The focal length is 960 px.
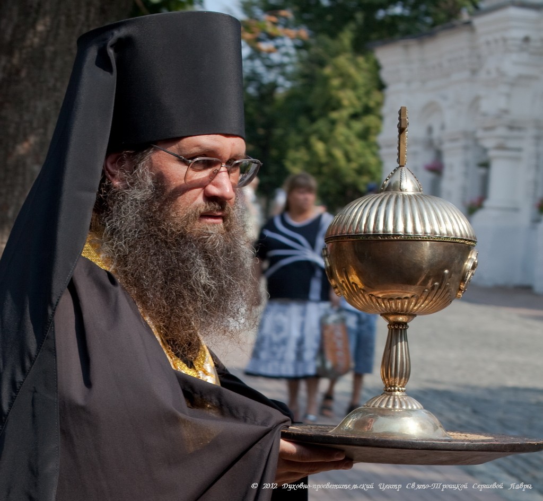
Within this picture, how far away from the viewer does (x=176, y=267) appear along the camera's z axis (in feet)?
8.95

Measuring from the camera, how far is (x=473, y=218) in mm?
23719

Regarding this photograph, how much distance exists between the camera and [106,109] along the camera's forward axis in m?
2.38

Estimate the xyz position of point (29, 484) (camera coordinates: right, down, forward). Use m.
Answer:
(-0.52, 0.50, 2.06)

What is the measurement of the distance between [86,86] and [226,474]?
1.01 m

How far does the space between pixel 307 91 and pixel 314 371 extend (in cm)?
3038

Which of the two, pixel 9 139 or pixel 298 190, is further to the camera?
pixel 298 190

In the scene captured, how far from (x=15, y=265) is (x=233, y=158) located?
77 centimetres

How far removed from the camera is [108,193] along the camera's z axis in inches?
107

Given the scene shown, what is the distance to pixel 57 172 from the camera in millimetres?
2258

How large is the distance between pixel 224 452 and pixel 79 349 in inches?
16.3

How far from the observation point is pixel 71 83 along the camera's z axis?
7.87ft

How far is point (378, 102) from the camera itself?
3575cm

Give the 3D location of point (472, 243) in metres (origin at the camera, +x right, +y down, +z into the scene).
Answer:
(0.50, -0.02, 2.39)

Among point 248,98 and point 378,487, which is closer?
point 378,487

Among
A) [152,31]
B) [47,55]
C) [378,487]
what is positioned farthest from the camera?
[378,487]

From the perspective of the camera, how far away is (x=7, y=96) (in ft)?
13.5

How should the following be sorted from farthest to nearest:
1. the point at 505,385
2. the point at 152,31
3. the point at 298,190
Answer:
the point at 505,385 → the point at 298,190 → the point at 152,31

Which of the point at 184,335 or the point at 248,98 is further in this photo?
the point at 248,98

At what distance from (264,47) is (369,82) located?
2625 centimetres

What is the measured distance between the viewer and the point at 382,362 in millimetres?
2535

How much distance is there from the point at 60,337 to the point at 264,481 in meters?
0.58

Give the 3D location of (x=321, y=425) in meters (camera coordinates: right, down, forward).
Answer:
(0.14, 0.48, 2.62)
